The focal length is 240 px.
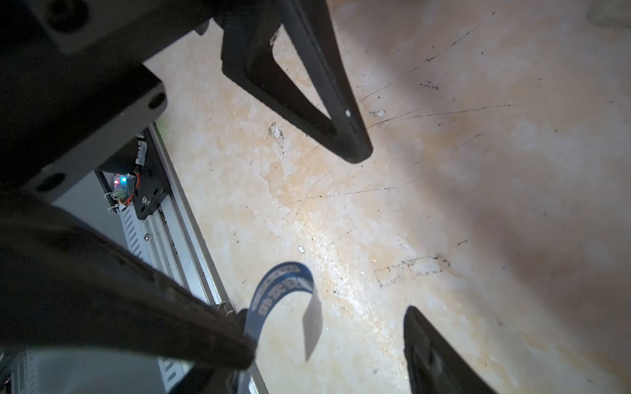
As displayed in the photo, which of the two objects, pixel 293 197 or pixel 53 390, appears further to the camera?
pixel 53 390

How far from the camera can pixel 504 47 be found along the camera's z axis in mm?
173

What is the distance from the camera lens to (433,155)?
0.189 metres

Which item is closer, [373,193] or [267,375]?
[373,193]

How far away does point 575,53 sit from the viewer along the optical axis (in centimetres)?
15.3

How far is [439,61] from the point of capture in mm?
195

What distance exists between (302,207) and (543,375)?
0.207m

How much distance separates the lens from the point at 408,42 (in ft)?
0.690

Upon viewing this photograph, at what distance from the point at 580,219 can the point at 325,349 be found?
0.208 m

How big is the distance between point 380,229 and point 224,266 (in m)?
0.189

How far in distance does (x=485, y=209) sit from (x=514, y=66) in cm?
10.3

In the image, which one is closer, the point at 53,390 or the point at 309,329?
the point at 309,329

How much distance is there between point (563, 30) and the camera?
15.7 cm

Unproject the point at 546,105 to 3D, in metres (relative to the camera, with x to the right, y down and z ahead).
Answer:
(0.163, -0.060, 0.158)

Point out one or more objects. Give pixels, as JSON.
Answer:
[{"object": "curled blue label", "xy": [278, 285]}]

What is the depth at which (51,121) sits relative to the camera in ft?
0.239

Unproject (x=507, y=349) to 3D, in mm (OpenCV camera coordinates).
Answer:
(128, 95, 155)

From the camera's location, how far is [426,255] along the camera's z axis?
0.184m
